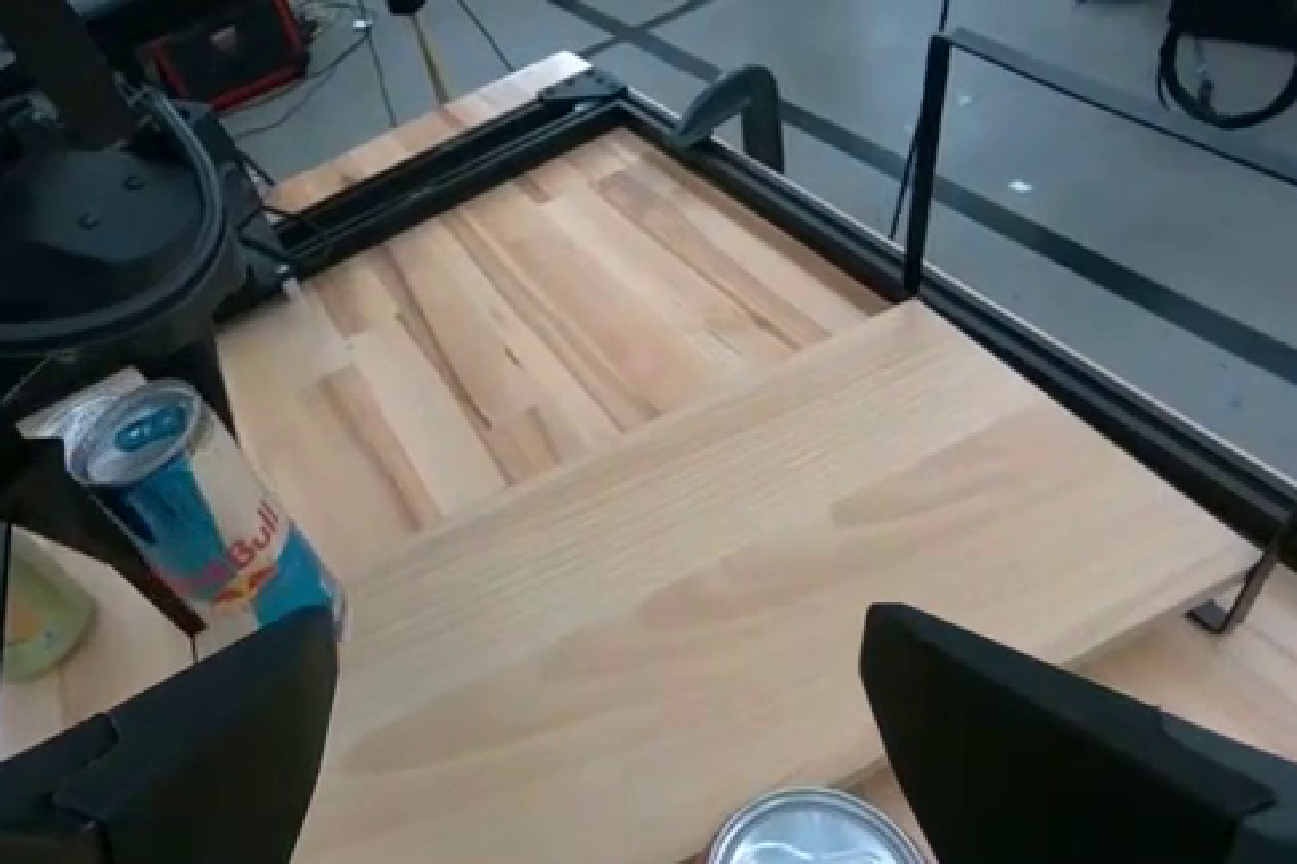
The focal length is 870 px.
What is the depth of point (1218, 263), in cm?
160.7
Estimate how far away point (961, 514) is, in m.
0.36
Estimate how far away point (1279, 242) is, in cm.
160.4
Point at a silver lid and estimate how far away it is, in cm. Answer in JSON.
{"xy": [140, 429], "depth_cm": 31.1}
